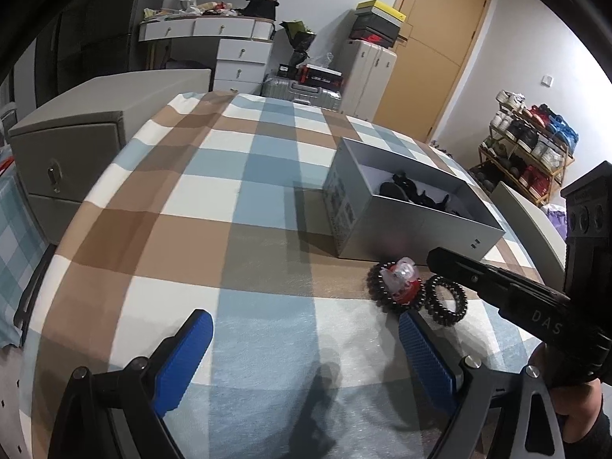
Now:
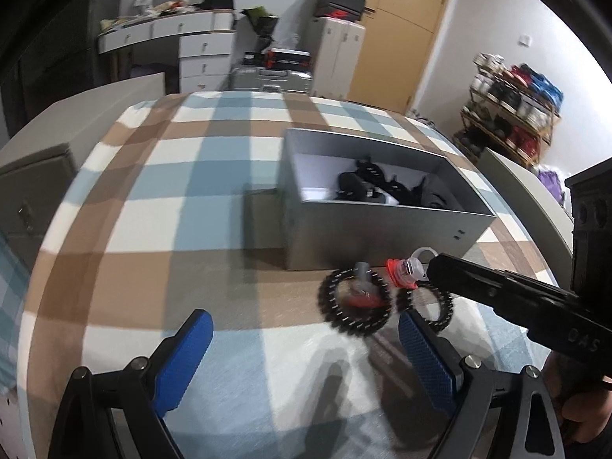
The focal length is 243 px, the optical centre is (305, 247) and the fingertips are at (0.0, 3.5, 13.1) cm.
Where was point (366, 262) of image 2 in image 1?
[409, 257]
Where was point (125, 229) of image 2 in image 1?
[181, 197]
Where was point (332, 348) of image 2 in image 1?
[376, 323]
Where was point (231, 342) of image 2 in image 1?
[286, 304]
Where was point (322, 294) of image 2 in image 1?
[371, 278]
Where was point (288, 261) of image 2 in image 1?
[340, 246]
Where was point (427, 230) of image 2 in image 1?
[452, 236]
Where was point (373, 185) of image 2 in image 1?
[407, 196]
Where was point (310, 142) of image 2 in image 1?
[360, 153]
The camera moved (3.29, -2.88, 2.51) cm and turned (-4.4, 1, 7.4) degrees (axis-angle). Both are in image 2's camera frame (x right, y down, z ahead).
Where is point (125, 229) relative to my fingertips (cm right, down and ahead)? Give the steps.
In image 1: (181, 197)
Lens distortion: too large to triangulate
Depth ≈ 16.3 cm
Right of the camera ≈ -15.2 cm
Down from the camera ≈ -1.6 cm
Offset = (right, down, depth) − fingertips = (-15.2, -1.6, 16.3) − (0.0, 3.5, 13.1) = (-15.2, -5.1, 3.2) cm
Between the fingers? no
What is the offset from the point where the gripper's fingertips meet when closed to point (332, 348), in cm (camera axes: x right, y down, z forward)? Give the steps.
In image 1: (376, 323)
Lens distortion: small
With the camera's turn undone = (376, 323) rotated by (4.4, -1, -7.4) degrees = (378, 293)
Disparity in y = 293 − 348 = -55 px
Pixels from centre = 293 − 247 = 46 px
Depth = (focal length × move down − pixels from centre × move ahead) ÷ disparity = (243 × (-2.88) − 46 × 2.51) ÷ (-55) = (-699.84 − 115.46) ÷ (-55) = -815.3 ÷ (-55) = 14.8 cm
Right of the camera ≈ 1.7 cm
Down from the camera ≈ 6.6 cm
Offset = (right, down, depth) − fingertips = (1.7, 6.6, 14.8) − (0.0, 3.5, 13.1) = (1.7, 3.1, 1.7) cm
Between the fingers? no
